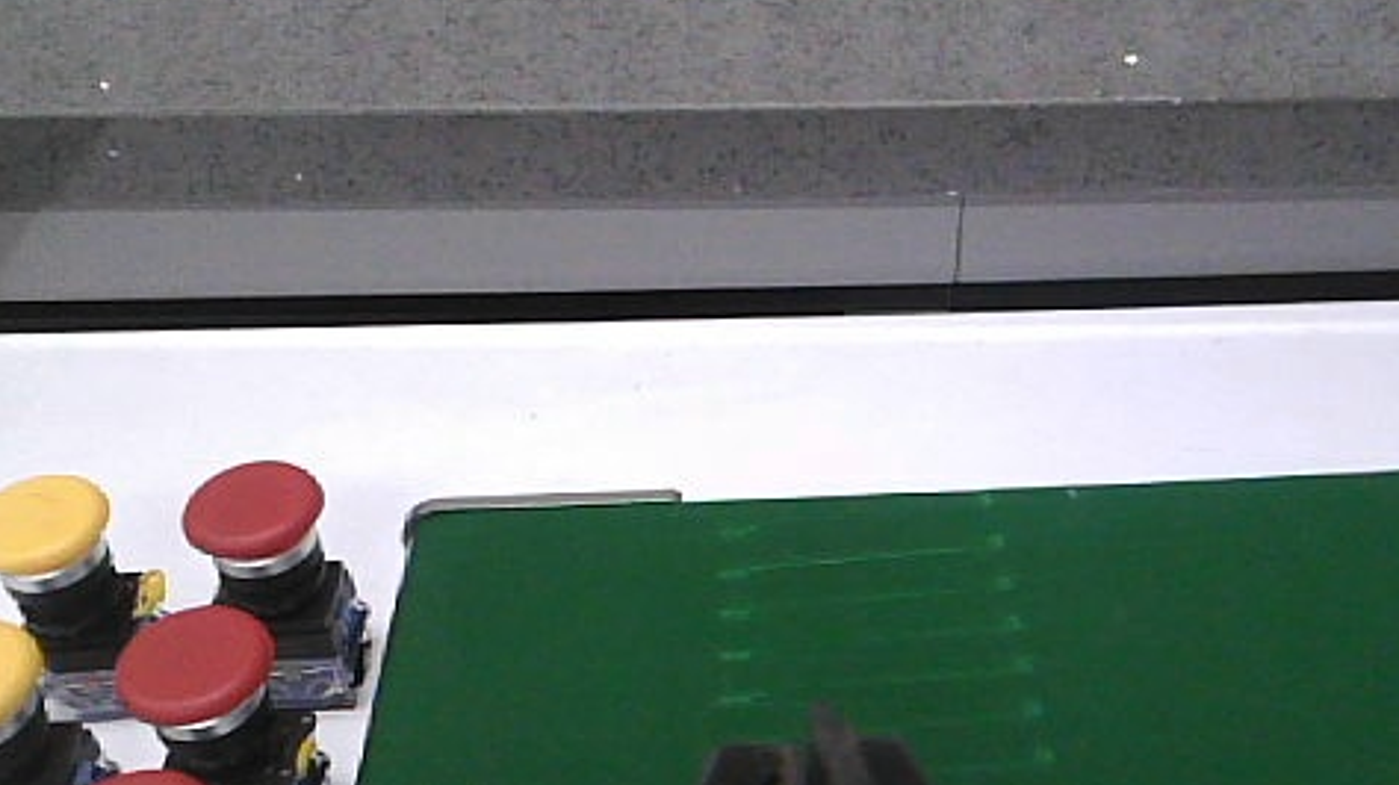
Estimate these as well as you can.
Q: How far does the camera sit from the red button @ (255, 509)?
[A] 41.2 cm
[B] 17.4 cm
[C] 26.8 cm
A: [A]
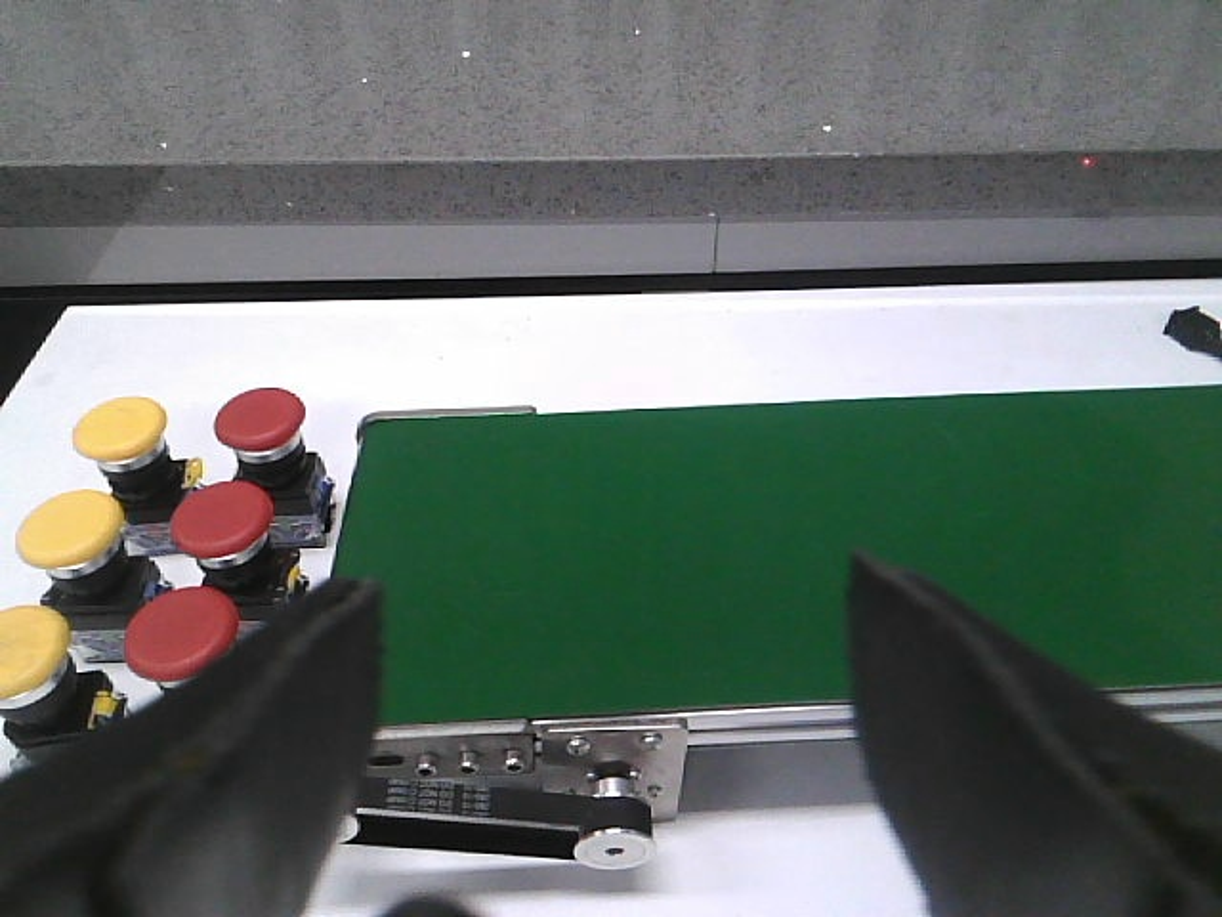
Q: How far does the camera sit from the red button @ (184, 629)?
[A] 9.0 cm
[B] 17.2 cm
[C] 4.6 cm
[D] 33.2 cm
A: [D]
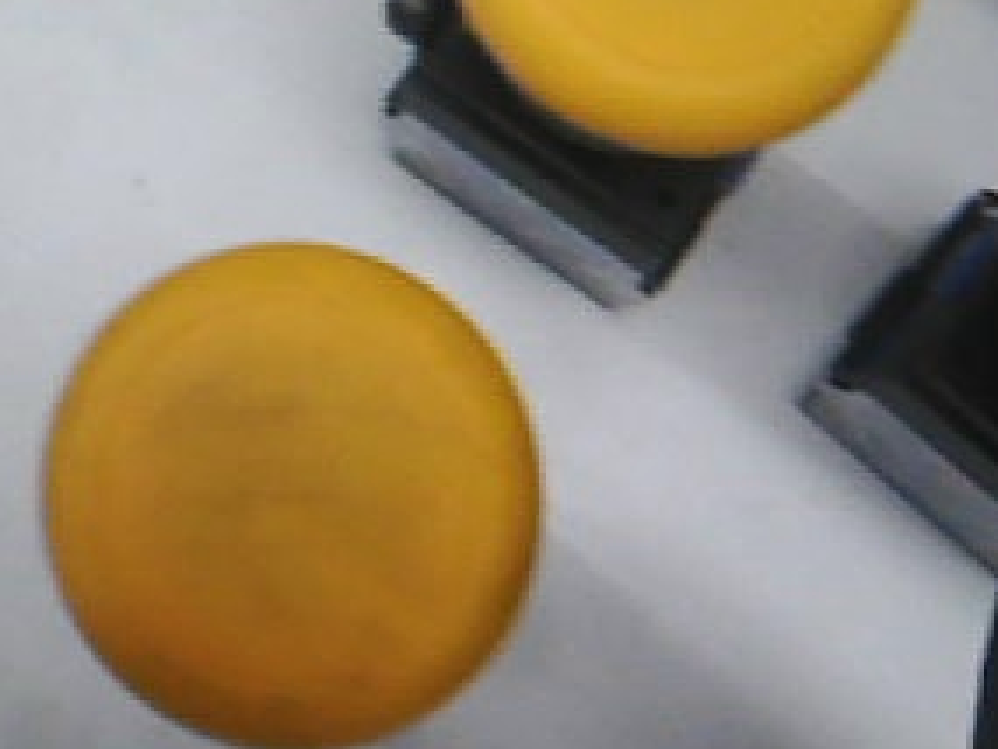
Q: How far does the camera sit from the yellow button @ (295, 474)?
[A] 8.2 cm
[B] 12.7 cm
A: [B]
